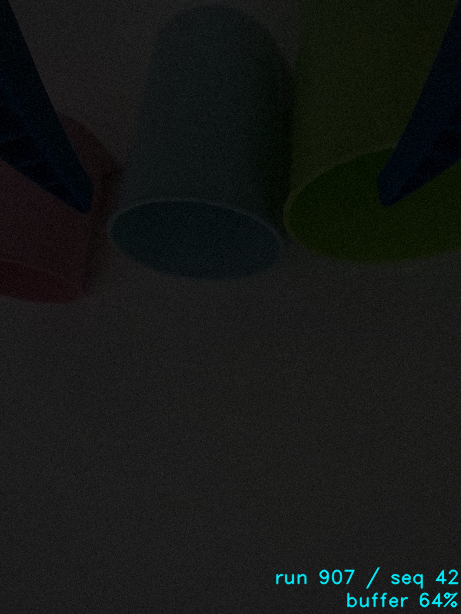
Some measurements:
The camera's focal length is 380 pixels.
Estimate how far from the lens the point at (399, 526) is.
11.8 inches or so.
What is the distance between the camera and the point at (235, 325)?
Its depth is about 16.6 inches.
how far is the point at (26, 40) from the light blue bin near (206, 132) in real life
Around 10.7 inches, point to point.
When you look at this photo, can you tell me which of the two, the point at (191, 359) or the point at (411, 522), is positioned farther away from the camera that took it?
The point at (191, 359) lies farther out.
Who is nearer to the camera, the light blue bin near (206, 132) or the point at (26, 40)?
The light blue bin near (206, 132) is closest.
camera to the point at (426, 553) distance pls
I'd estimate 11.3 inches.
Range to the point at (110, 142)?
21.8 inches from the camera.
